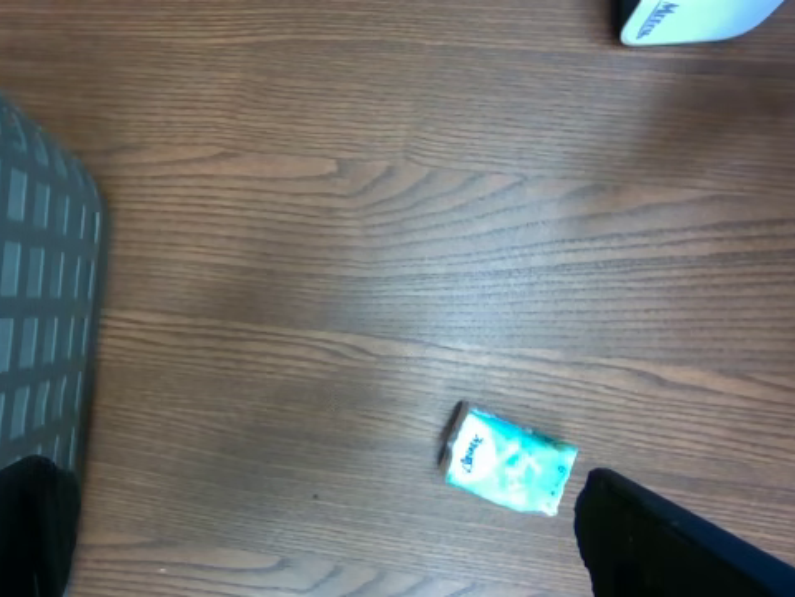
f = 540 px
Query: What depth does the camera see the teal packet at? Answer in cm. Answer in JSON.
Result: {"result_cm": 34.3}
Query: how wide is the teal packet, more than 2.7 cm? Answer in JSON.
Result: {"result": true}
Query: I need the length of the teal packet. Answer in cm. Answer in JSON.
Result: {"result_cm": 7.7}
